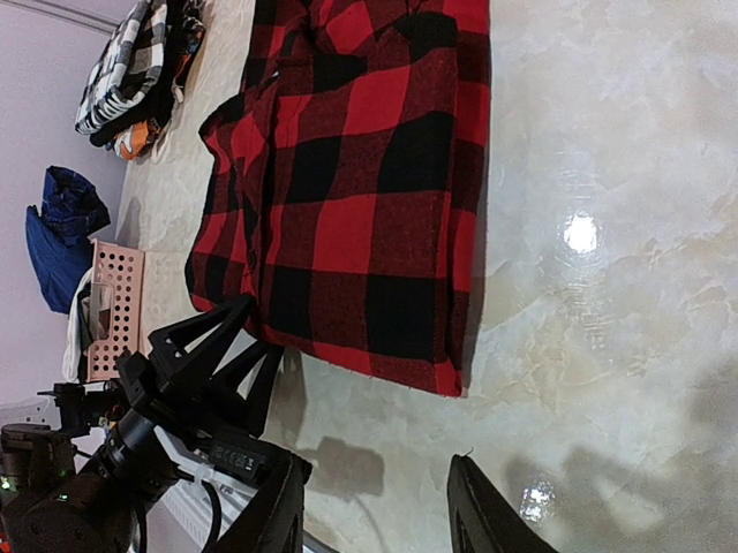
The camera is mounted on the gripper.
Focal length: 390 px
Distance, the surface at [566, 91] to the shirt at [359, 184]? Approximately 0.121 m.
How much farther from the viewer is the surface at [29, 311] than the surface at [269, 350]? The surface at [29, 311] sits 0.313 m further back.
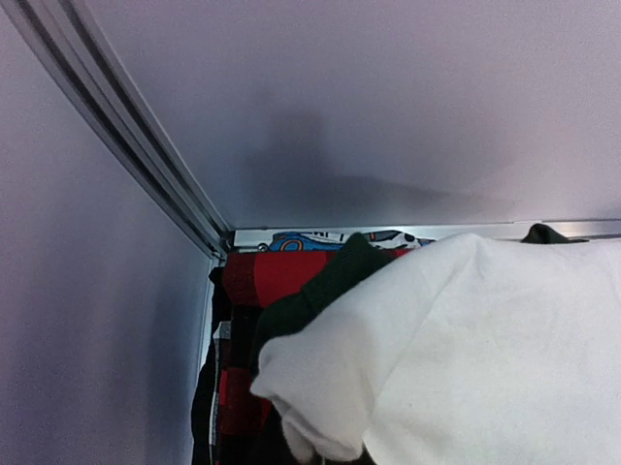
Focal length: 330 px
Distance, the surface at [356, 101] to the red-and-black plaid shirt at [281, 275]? Approximately 0.125 m.
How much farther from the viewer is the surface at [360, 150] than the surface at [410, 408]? The surface at [360, 150] sits 0.149 m further back.
